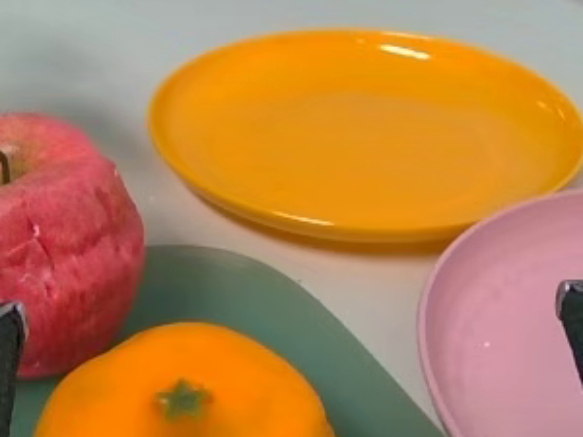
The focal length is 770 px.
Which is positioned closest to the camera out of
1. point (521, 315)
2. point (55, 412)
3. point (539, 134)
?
point (55, 412)

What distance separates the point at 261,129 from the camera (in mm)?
388

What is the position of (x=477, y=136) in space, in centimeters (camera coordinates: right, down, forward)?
(8.8, -3.9, 38.3)

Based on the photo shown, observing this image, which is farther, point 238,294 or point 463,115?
point 463,115

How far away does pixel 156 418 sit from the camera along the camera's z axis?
0.511 feet

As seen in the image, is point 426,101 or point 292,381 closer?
point 292,381

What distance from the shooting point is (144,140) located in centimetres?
37.3

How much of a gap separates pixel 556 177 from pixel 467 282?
0.085 m

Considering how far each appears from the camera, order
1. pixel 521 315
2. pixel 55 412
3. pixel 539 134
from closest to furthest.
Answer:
1. pixel 55 412
2. pixel 521 315
3. pixel 539 134

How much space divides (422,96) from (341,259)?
15.4 centimetres

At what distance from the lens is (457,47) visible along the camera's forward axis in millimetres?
428

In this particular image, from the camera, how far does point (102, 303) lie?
8.63 inches

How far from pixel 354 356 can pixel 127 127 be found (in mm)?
192

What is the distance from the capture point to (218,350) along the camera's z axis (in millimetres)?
173

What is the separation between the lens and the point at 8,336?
0.300 feet

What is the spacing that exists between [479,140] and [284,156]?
0.095 metres

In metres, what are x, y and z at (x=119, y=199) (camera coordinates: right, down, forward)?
(-0.051, -0.006, 0.225)

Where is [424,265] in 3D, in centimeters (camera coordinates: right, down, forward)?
(5.0, 1.8, 29.7)

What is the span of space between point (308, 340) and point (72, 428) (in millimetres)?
110

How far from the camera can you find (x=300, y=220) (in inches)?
11.59

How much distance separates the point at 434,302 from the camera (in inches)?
10.26

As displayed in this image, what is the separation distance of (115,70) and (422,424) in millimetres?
297
